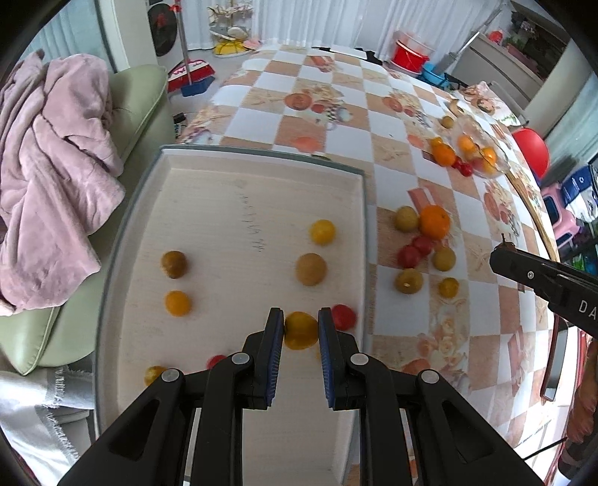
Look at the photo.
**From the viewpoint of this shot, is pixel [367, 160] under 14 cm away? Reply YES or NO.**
NO

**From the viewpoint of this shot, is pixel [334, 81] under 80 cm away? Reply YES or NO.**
YES

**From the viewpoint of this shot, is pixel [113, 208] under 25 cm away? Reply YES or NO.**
NO

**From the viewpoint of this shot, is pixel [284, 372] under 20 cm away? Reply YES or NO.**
YES

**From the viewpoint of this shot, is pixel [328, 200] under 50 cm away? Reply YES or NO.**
YES

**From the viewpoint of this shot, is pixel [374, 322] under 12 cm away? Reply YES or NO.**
NO

